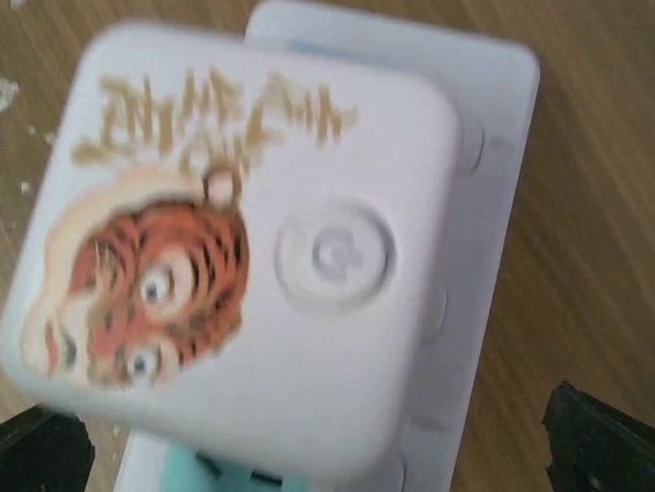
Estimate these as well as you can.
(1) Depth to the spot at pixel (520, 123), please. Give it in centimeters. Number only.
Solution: 12.6
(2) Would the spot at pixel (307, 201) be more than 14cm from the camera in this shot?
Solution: no
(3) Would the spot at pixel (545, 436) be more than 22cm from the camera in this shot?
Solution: no
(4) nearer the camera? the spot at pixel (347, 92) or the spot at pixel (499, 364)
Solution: spot at pixel (347, 92)
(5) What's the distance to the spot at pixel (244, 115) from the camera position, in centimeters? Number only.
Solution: 6.6
